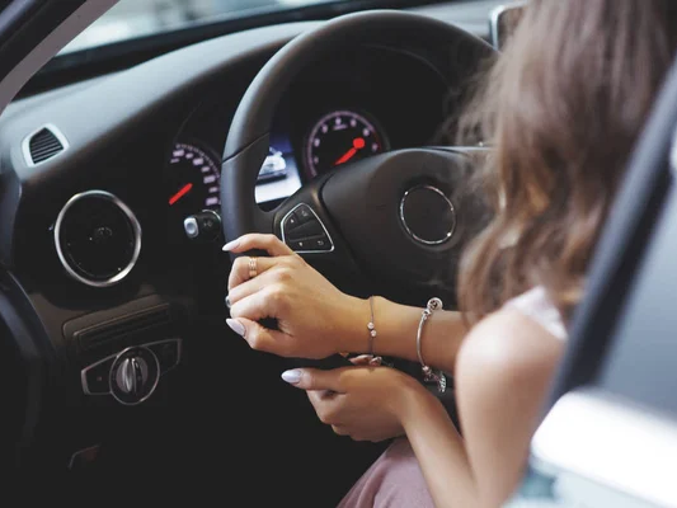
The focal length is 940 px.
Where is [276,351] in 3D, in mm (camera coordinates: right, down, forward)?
(-75, 116, 1124)

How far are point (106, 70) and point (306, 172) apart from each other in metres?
0.53

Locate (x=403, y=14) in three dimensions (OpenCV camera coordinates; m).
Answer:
(0.10, -0.36, 1.40)

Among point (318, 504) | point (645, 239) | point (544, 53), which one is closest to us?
point (645, 239)

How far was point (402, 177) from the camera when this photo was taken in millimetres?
1374

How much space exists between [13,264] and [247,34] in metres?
0.55

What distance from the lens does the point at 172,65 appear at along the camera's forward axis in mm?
1540

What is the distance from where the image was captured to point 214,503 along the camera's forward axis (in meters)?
1.73

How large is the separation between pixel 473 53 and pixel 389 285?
410 millimetres

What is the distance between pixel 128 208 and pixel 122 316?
0.56 feet

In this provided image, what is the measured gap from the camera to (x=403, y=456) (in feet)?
3.98

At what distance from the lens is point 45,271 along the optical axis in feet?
4.60

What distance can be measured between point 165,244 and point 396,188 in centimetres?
41

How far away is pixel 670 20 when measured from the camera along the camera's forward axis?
602mm

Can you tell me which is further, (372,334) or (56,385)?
(56,385)

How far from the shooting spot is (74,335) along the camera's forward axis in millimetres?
1417

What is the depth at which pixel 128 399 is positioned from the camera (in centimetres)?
149

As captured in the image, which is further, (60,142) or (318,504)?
(318,504)

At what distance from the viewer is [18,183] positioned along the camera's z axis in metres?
1.36

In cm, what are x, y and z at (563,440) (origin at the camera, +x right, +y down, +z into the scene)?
(11, 9, 46)

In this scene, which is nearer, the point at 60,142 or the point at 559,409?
the point at 559,409

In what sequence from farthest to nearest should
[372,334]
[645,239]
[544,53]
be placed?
[372,334]
[544,53]
[645,239]

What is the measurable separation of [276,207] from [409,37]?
0.34 meters
